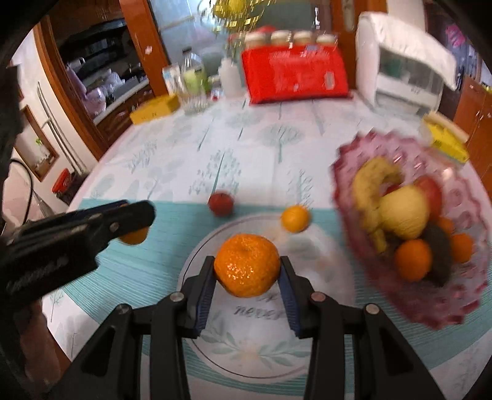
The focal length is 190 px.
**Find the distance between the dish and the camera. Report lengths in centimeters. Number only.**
12.5

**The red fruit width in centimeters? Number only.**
3.4

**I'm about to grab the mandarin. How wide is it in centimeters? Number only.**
4.0

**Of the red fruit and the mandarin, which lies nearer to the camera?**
mandarin

